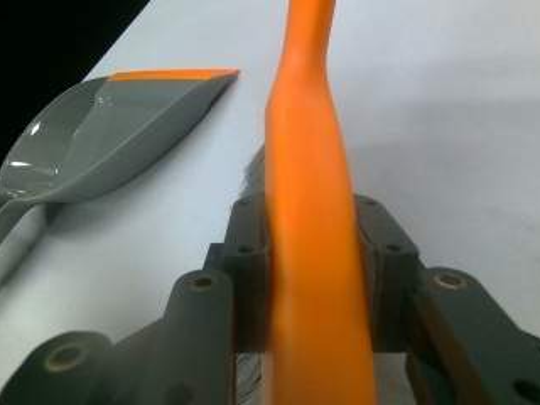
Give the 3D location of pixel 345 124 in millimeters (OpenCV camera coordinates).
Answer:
(36, -37, 174)

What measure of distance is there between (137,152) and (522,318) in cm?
20.2

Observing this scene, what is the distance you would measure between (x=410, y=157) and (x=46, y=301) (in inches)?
8.49

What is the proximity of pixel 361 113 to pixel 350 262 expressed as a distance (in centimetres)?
11.2

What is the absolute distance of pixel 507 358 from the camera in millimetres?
49

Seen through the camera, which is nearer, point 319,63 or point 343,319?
point 343,319

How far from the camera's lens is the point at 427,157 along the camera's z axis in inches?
5.59

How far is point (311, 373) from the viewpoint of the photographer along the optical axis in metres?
0.066

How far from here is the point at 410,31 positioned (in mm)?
187

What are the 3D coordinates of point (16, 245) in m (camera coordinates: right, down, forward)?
(-0.191, 0.032, 0.274)

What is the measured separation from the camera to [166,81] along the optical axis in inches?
11.31

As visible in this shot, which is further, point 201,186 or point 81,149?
point 81,149

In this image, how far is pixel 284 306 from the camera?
0.073m

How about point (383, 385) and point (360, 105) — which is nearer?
point (383, 385)

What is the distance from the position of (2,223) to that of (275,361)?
9.32 inches

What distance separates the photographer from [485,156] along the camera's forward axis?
13.1 centimetres

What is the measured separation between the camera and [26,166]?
0.932 feet
